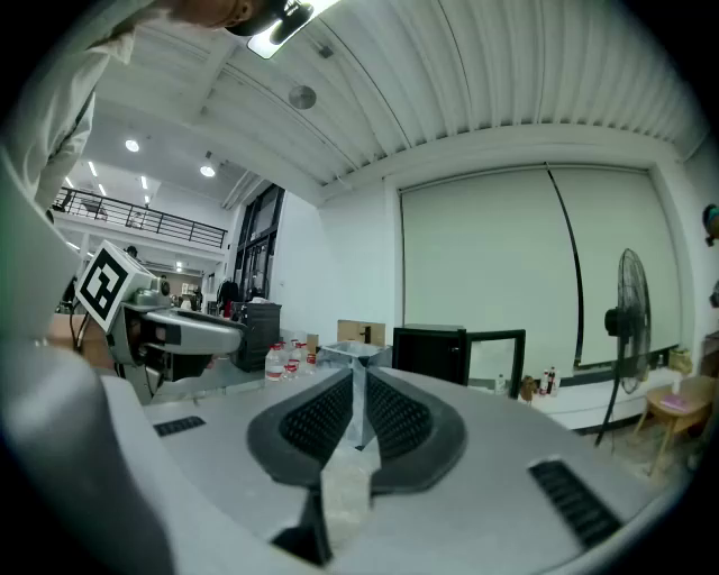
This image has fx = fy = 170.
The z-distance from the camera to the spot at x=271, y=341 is 1.9 m.
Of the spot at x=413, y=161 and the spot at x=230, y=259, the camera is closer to the spot at x=413, y=161.
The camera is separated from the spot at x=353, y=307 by 1.8 m.
